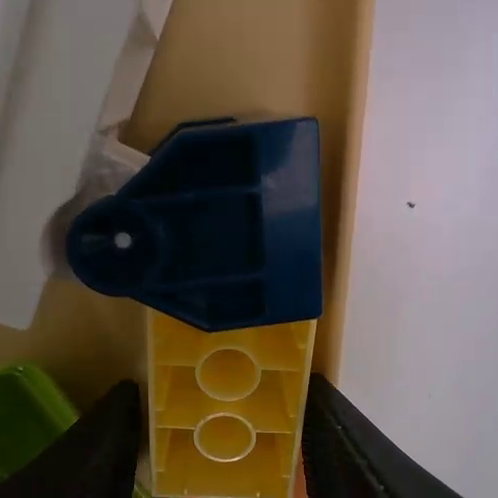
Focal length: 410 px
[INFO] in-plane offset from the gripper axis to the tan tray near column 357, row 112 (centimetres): 2.9 right; 6.2 up
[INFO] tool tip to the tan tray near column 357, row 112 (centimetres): 7.1
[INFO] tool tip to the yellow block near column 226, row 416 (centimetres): 1.1
